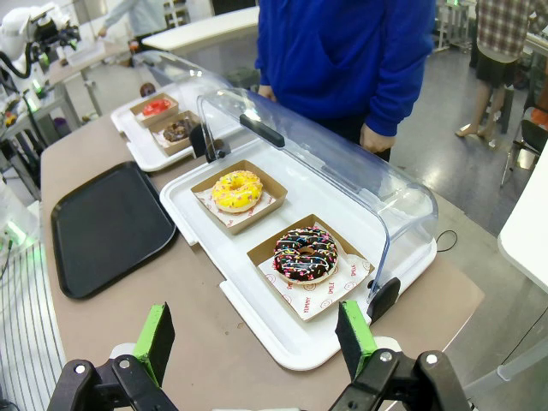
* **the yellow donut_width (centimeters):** 9.0
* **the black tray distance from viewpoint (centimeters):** 58.2
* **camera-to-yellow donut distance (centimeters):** 55.2
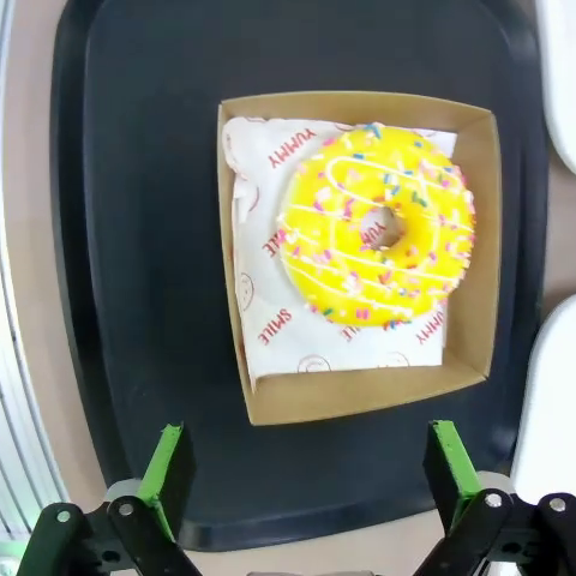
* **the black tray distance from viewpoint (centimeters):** 17.5
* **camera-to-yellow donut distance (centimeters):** 17.6
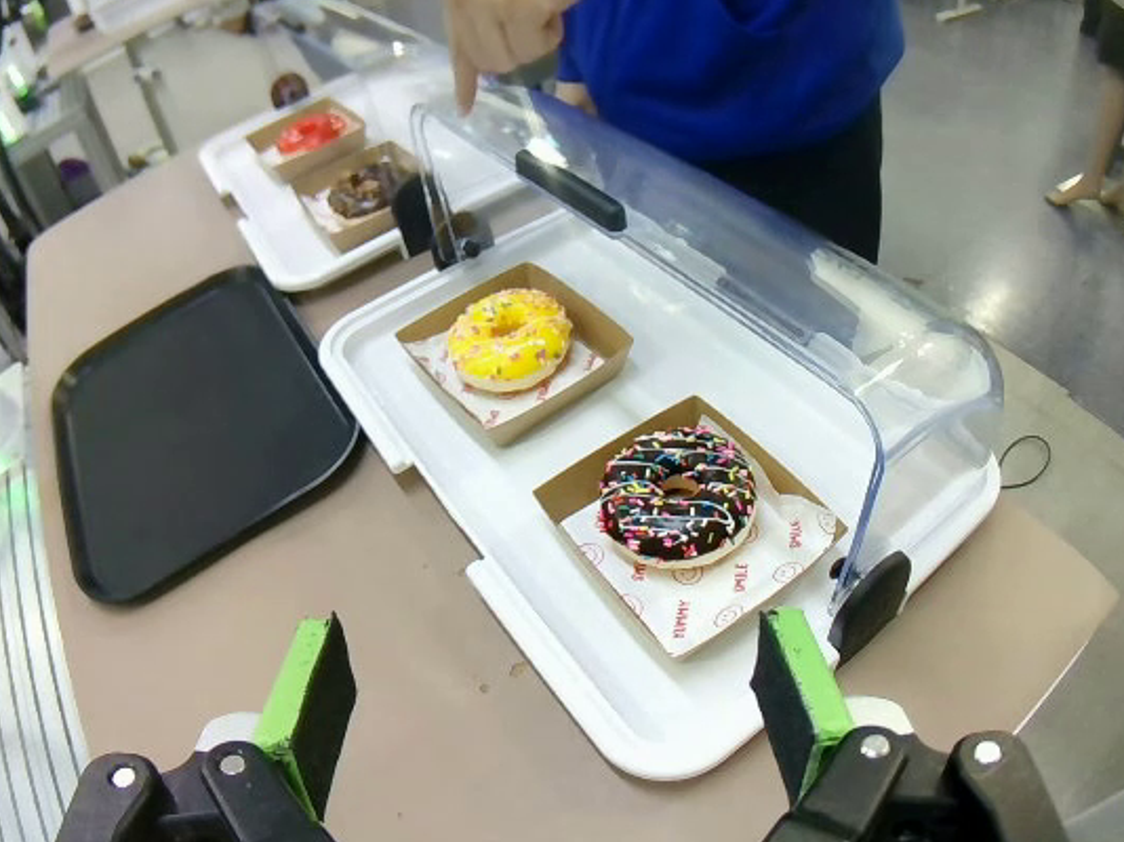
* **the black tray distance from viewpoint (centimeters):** 58.1
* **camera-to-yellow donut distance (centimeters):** 55.4
